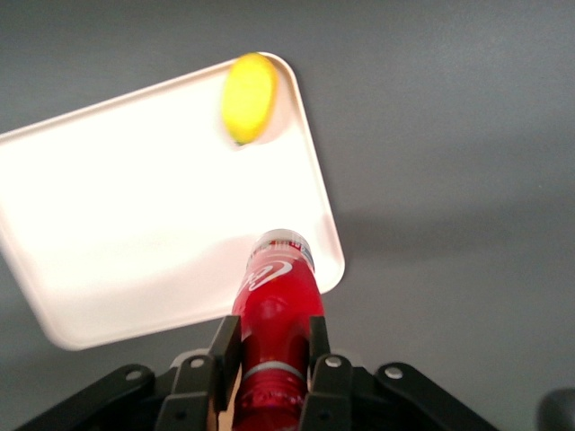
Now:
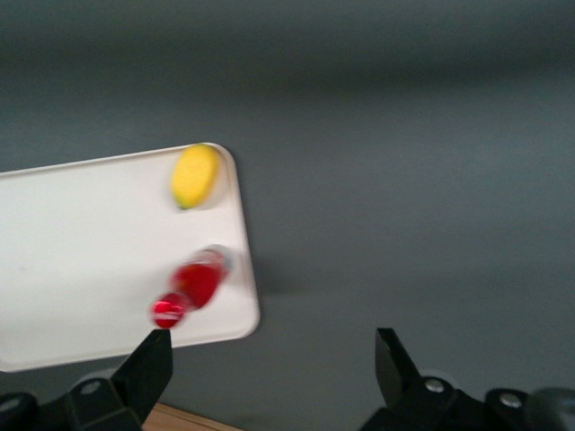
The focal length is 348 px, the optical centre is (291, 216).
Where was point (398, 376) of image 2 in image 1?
on the gripper
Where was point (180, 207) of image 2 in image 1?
[236, 143]
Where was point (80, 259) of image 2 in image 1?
[129, 221]
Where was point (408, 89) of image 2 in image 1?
out of view
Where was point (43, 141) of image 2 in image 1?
[57, 83]
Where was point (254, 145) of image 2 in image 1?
[321, 48]
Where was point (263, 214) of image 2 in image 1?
[341, 138]
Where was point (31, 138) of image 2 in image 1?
[42, 81]
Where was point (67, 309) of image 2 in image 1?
[127, 279]
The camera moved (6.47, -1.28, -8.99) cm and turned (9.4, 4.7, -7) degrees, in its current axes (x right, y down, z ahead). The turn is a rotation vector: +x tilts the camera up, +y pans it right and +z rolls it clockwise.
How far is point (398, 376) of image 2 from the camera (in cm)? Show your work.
Same point in image 1: it moves with the camera, so can't triangulate
Depth ~ 10.4 cm
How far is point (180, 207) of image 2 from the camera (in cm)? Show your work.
Same point in image 1: (236, 143)
Lens distortion: small
With the camera's turn undone = (236, 143) rotated by (-9.4, -4.7, 7) degrees = (214, 193)
Disparity in x = 214 - 180 = 34 px
Pixels from centre = 214 - 291 = -77 px
Depth = (focal length * move right - pixels from centre * move ahead) / disparity = (348 * 6.47 - (-77) * (-8.99)) / 34 = (2251.56 - 692.23) / 34 = 1559.33 / 34 = 45.9 cm
